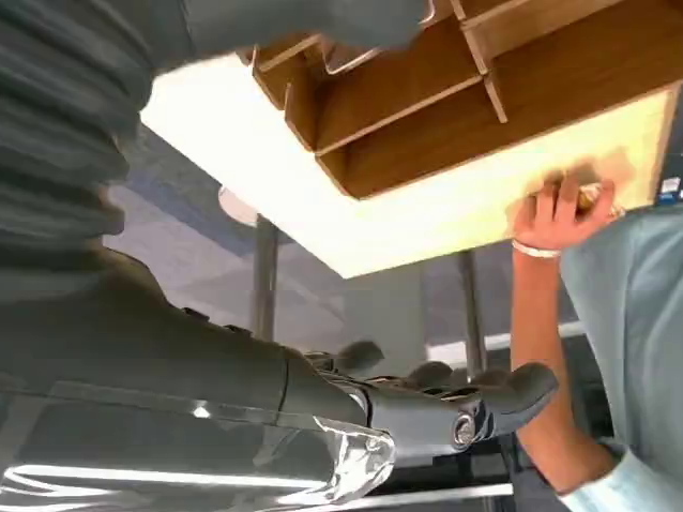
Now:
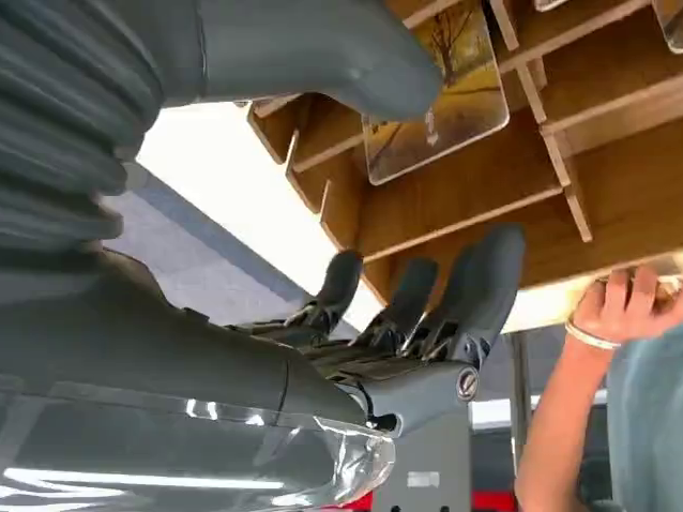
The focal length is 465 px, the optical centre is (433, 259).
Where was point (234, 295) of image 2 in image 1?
[182, 254]
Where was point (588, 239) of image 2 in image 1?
[504, 120]
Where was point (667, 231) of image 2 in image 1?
[563, 109]
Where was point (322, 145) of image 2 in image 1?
[283, 46]
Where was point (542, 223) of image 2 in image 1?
[469, 113]
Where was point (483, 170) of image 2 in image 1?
[419, 69]
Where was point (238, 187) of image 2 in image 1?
[195, 111]
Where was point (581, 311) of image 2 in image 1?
[517, 223]
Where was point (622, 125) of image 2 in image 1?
[531, 29]
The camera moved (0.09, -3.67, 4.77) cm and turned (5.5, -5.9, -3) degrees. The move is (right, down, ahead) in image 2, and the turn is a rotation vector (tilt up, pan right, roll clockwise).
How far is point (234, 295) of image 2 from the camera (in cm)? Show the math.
In image 1: (182, 254)
Lens distortion: small
With the camera's turn undone = (182, 254) rotated by (-5.5, 5.9, 3) degrees = (240, 287)
Disparity in y = 287 - 295 = -8 px, too small to triangulate
Estimated depth ≈ 209.3 cm
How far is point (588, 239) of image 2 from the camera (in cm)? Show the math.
In image 1: (504, 120)
Lens distortion: small
With the camera's turn undone = (504, 120) rotated by (-5.5, 5.9, 3) degrees = (558, 170)
Disparity in y = 170 - 239 = -69 px
Pixels from centre = 170 - 259 = -89 px
Depth = (focal length × move down - pixels from centre × move ahead) / disparity = (465 × (-3.67) - (-89) × 4.77) / (-69) = (-1706.55 - (-424.53)) / (-69) = -1282.02 / (-69) = 18.6 cm
